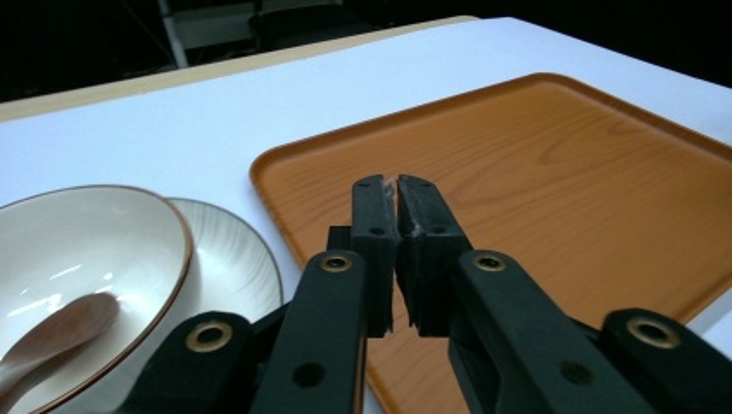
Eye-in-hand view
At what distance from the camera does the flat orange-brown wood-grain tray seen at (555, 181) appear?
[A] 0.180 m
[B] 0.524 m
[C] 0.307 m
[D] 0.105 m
[C] 0.307 m
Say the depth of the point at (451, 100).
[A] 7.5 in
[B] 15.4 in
[B] 15.4 in
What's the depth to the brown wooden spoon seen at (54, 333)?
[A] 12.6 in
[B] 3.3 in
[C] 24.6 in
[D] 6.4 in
[D] 6.4 in
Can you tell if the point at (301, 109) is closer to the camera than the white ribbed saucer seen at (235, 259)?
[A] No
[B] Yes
[A] No
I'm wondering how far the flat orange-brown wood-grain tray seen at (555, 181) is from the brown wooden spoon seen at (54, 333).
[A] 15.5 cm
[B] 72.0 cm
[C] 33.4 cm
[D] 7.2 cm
[C] 33.4 cm
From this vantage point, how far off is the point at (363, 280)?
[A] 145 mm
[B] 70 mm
[B] 70 mm
